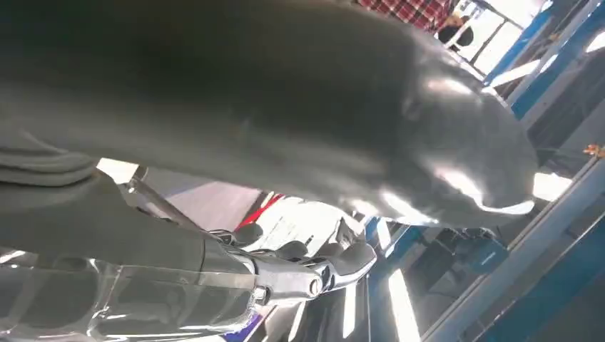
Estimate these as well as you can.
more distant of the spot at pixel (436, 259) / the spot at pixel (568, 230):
spot at pixel (436, 259)
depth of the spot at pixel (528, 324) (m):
1.65
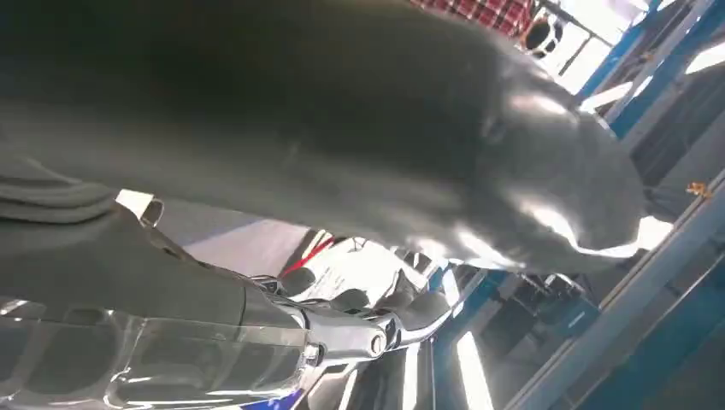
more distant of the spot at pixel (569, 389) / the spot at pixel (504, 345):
spot at pixel (504, 345)
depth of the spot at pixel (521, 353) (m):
2.71
